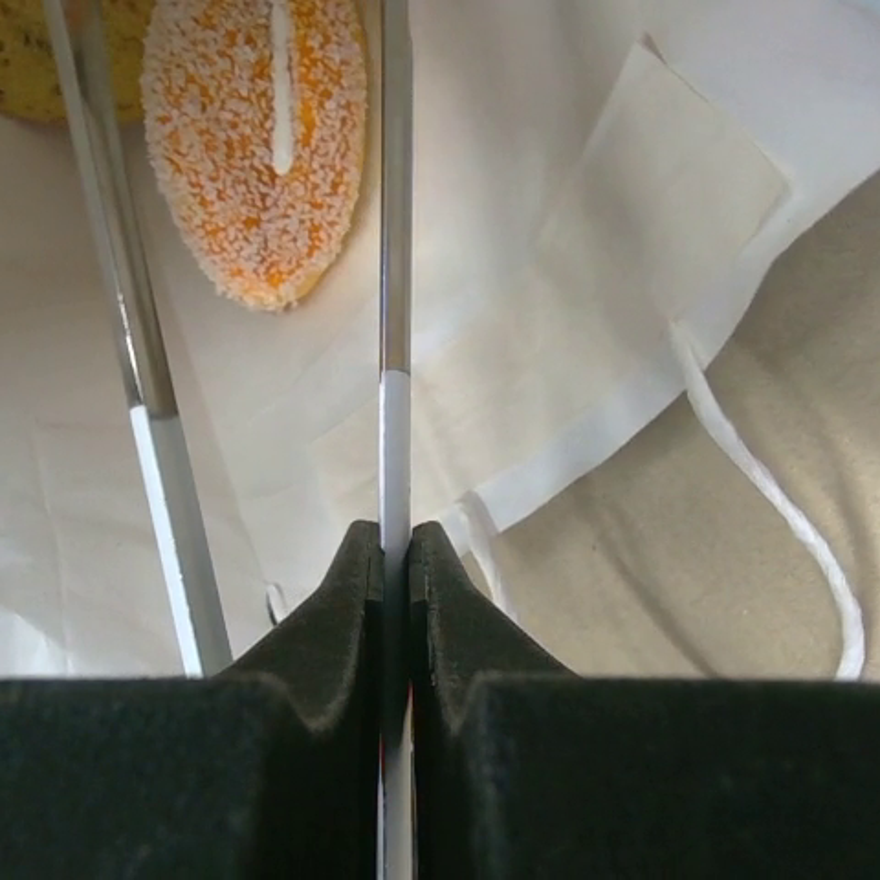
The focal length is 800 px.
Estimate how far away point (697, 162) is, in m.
0.18
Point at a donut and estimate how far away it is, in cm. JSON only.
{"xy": [253, 63], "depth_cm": 21.9}
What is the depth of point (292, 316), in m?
0.29
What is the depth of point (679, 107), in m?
0.18
